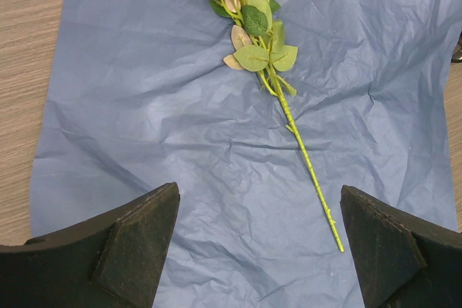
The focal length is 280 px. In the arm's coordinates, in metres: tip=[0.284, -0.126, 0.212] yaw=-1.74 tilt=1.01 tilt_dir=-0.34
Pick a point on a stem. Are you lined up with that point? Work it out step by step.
Stem: pixel (290, 126)
Going straight down, the gripper lands at: (219, 188)
Error right in the image ~ 0.092 m
Error up in the image ~ 0.080 m
Image right, in the arm's axes = (cos(yaw), sin(yaw)) = (cos(-1.74), sin(-1.74)) = (-0.168, -0.986)
Image up, in the arm's axes = (-sin(yaw), cos(yaw)) = (0.986, -0.168)
Move = error right * image right + error up * image up = 0.092 * (-0.168, -0.986) + 0.080 * (0.986, -0.168) = (0.063, -0.104) m
New position = tip + move = (0.284, -0.126) + (0.063, -0.104) = (0.347, -0.230) m
Distance to move = sqrt(0.063**2 + (-0.104)**2) = 0.122 m
Lined up (within 0.02 m)? 0.122 >= 0.02, so no
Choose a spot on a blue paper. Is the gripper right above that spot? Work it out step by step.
Blue paper: pixel (160, 118)
Going straight down, the gripper lands at: (219, 188)
Error right in the image ~ -0.070 m
Error up in the image ~ 0.081 m
Image right, in the arm's axes = (cos(yaw), sin(yaw)) = (cos(-1.74), sin(-1.74)) = (-0.168, -0.986)
Image up, in the arm's axes = (-sin(yaw), cos(yaw)) = (0.986, -0.168)
Move = error right * image right + error up * image up = -0.070 * (-0.168, -0.986) + 0.081 * (0.986, -0.168) = (0.092, 0.055) m
New position = tip + move = (0.284, -0.126) + (0.092, 0.055) = (0.376, -0.071) m
Distance to move = sqrt(0.092**2 + 0.055**2) = 0.107 m
Lined up (within 0.02 m)? 0.107 >= 0.02, so no
